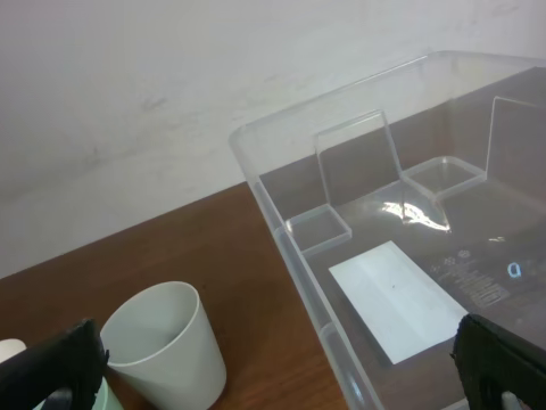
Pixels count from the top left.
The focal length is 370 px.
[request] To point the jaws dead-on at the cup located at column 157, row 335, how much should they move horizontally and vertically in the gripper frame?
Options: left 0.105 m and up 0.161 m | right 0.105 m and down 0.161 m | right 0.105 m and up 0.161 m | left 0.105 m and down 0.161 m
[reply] left 0.105 m and down 0.161 m
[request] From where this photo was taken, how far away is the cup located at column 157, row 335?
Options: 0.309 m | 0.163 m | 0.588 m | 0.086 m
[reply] 0.309 m
